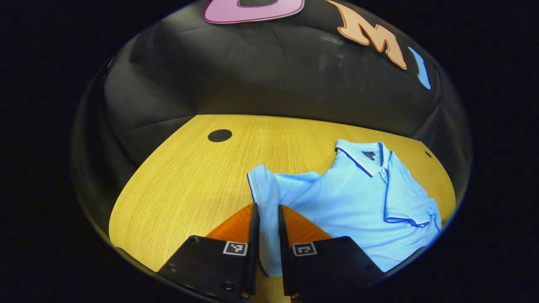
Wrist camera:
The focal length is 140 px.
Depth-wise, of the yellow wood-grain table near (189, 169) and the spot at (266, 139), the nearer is the yellow wood-grain table near (189, 169).
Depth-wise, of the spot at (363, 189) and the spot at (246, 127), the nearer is the spot at (363, 189).
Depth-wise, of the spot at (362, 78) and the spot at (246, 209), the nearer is the spot at (246, 209).
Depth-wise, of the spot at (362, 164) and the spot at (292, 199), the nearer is the spot at (292, 199).
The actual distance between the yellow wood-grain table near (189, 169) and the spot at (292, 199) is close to 0.166 metres.
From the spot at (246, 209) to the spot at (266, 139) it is 0.174 metres.
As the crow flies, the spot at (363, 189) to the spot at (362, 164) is 0.068 metres.
